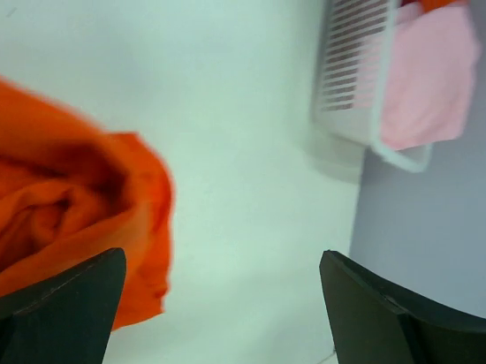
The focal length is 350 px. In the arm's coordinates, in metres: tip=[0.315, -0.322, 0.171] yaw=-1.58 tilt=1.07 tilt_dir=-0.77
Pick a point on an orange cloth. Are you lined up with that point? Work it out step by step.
Orange cloth: pixel (54, 192)
Where the gripper would land if lowered vertically: (104, 226)
Error right in the image: about -0.018 m
Error up in the image: about 0.021 m
Image right, in the arm's axes = (cos(yaw), sin(yaw)) = (cos(-1.58), sin(-1.58)) = (-0.009, -1.000)
Image up, in the arm's axes = (-sin(yaw), cos(yaw)) = (1.000, -0.009)
Move = error right * image right + error up * image up = -0.018 * (-0.009, -1.000) + 0.021 * (1.000, -0.009) = (0.021, 0.018) m
Goal = tip + move = (0.315, -0.322) + (0.021, 0.018) = (0.336, -0.304) m
Length of the move = sqrt(0.021^2 + 0.018^2) = 0.028 m
Lined up (within 0.02 m)? 0.028 >= 0.02, so no
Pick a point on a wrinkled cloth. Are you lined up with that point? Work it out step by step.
Wrinkled cloth: pixel (436, 49)
Where the gripper would land if lowered vertically: (104, 226)
Error right in the image: about 0.406 m
Error up in the image: about 0.171 m
Image right, in the arm's axes = (cos(yaw), sin(yaw)) = (cos(-1.58), sin(-1.58)) = (-0.009, -1.000)
Image up, in the arm's axes = (-sin(yaw), cos(yaw)) = (1.000, -0.009)
Move = error right * image right + error up * image up = 0.406 * (-0.009, -1.000) + 0.171 * (1.000, -0.009) = (0.167, -0.408) m
Goal = tip + move = (0.315, -0.322) + (0.167, -0.408) = (0.482, -0.730) m
Length of the move = sqrt(0.167^2 + (-0.408)^2) = 0.441 m
Lined up (within 0.02 m)? 0.441 >= 0.02, so no
